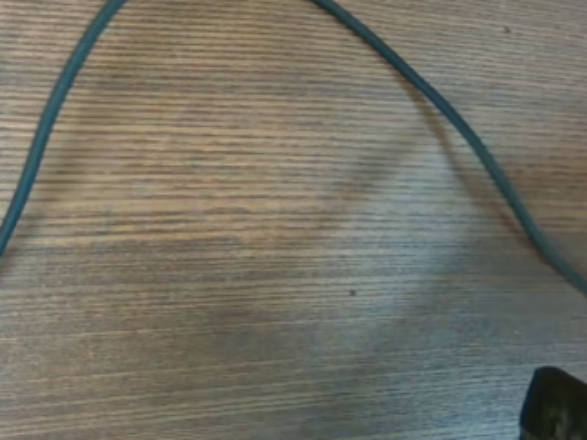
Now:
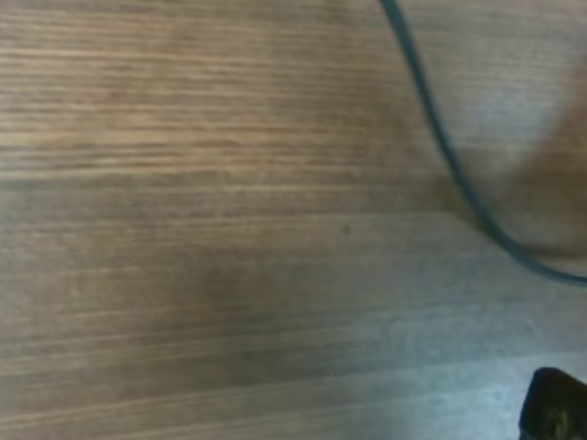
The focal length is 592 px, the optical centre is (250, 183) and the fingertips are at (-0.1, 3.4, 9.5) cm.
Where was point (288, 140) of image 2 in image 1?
[296, 208]
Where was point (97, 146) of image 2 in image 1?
[114, 214]
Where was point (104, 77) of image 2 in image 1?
[123, 148]
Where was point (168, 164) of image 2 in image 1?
[181, 231]
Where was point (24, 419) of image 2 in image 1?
out of view
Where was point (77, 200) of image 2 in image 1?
[94, 266]
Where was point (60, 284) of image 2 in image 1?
[76, 346]
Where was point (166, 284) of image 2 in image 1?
[177, 345]
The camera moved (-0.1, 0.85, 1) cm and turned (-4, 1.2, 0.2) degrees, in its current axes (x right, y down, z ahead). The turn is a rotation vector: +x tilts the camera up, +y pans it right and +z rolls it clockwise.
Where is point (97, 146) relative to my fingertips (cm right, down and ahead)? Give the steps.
In image 1: (114, 214)
Lens distortion: small
With the camera's turn undone = (114, 214) rotated by (4, -1.2, -0.2) degrees = (101, 173)
Shift in y = 173 - 146 = 27 px
Pixels from centre = 173 - 183 = -10 px
Depth = (focal length * move down - pixels from centre * move ahead) / shift = (592 * 0.85 - (-10) * 1) / 27 = (503.2 - (-10)) / 27 = 513.2 / 27 = 19.0 cm
Right of the camera = (x - centre x) * depth / focal length = (97 - 250) * 19.0 / 592 = -4.9 cm
Down from the camera = (y - centre y) * depth / focal length = (146 - 183) * 19.0 / 592 = -1.2 cm
Offset = (right, down, depth) - fingertips = (-4.9, -1.2, 19.0) - (-0.1, 3.4, 9.5) = (-4.8, -4.6, 9.5) cm
Would the fingertips close on that exact spot? no
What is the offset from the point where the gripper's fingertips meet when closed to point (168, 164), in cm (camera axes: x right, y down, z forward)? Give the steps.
In image 1: (181, 231)
Lens distortion: small
With the camera's turn undone = (181, 231) rotated by (4, -1.2, -0.2) degrees = (169, 190)
Shift in y = 190 - 164 = 26 px
Pixels from centre = 190 - 183 = 7 px
Depth = (focal length * move down - pixels from centre * move ahead) / shift = (592 * 0.85 - 7 * 1) / 26 = (503.2 - 7) / 26 = 496.2 / 26 = 19.1 cm
Right of the camera = (x - centre x) * depth / focal length = (168 - 250) * 19.1 / 592 = -2.6 cm
Down from the camera = (y - centre y) * depth / focal length = (164 - 183) * 19.1 / 592 = -0.6 cm
Offset = (right, down, depth) - fingertips = (-2.6, -0.6, 19.1) - (-0.1, 3.4, 9.5) = (-2.5, -4.0, 9.6) cm
Would the fingertips close on that exact spot? no
